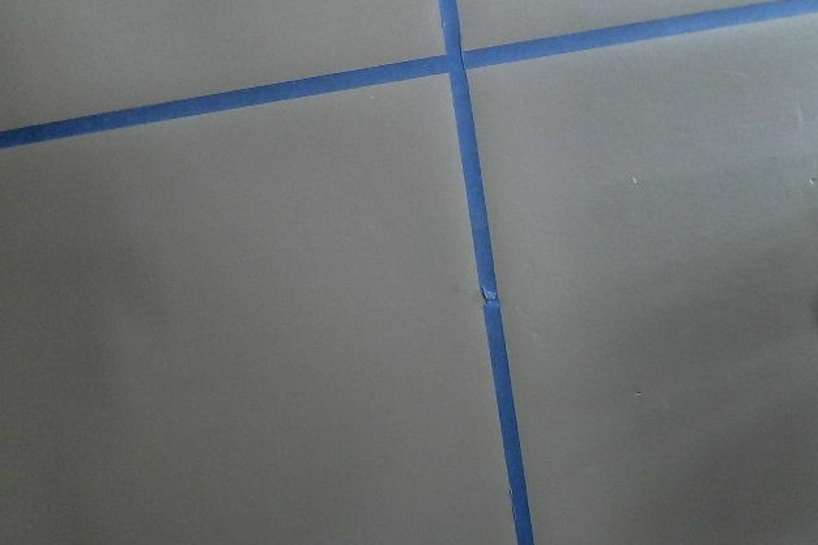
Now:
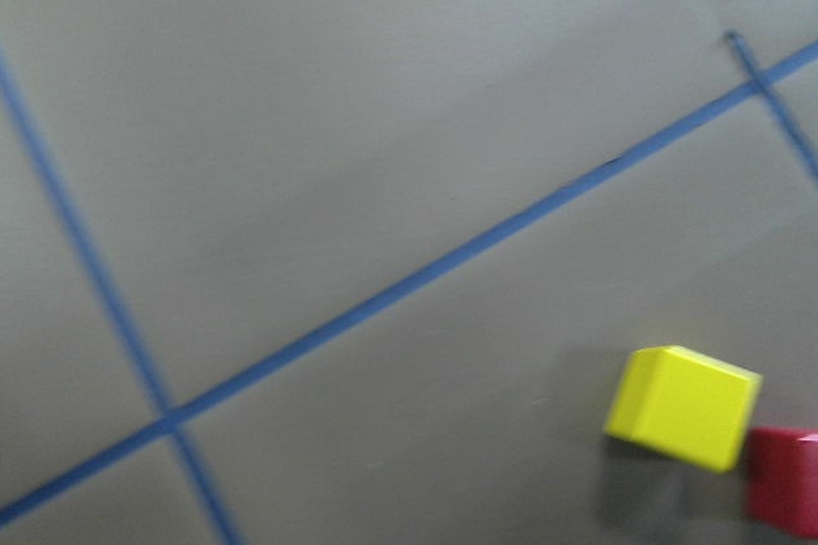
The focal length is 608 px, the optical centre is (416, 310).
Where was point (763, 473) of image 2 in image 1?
out of view
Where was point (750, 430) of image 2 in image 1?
out of view
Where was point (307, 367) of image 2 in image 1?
[593, 63]
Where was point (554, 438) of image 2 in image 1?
[798, 224]
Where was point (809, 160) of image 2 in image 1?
out of view
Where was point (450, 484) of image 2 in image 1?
[682, 228]
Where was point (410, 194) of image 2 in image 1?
out of view
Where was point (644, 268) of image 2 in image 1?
out of view
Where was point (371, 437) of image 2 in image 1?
[628, 155]
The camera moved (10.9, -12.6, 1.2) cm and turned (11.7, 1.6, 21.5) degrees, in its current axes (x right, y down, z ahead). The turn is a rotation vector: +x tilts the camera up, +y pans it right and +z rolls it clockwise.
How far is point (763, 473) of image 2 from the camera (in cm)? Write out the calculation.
Match in image 1: out of view, so can't triangulate
Depth ≈ 33.4 cm
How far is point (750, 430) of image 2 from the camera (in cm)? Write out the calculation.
Match in image 1: out of view, so can't triangulate
Depth ≈ 34.9 cm
